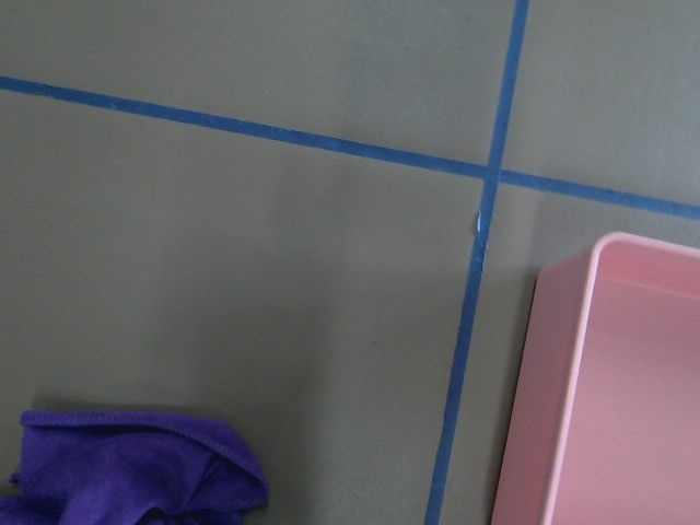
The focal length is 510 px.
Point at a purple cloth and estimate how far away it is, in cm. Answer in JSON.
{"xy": [93, 467], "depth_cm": 31.5}
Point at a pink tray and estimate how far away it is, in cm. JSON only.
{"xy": [604, 445], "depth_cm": 36.0}
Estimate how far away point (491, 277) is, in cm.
37.0
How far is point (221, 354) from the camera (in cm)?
36.8
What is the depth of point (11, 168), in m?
0.375
